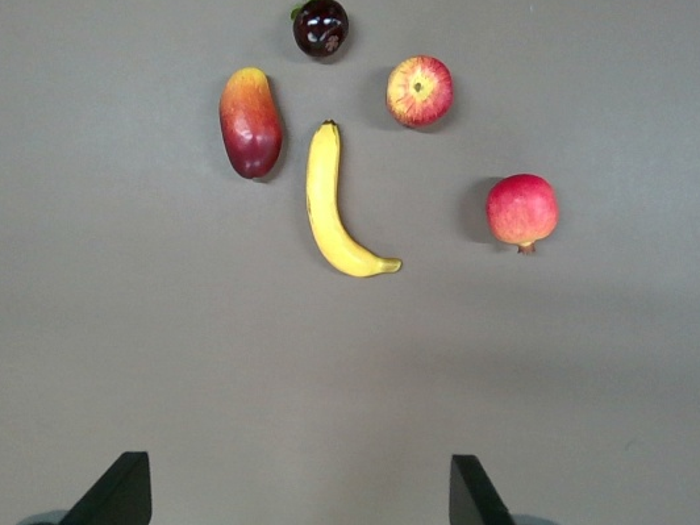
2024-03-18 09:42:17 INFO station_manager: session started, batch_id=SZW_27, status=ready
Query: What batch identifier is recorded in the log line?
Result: SZW_27
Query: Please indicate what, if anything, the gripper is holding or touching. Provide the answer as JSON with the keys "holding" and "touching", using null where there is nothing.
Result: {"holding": null, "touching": null}
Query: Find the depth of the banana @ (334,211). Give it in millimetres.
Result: about 596 millimetres
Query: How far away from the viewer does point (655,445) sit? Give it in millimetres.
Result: about 646 millimetres
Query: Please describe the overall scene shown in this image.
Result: Several pieces of fruit, or models of fruit, are spread out on a plain grey surface, including a yellow banana, a red and yellow mango, a red and yellow apple, a pomegranate and a dark, round, glossy item with a bit of green. Two dark gripper fingers are visible at the bottom edge of the image.
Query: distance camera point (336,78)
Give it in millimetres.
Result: about 608 millimetres
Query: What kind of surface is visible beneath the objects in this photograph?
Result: A plain grey surface
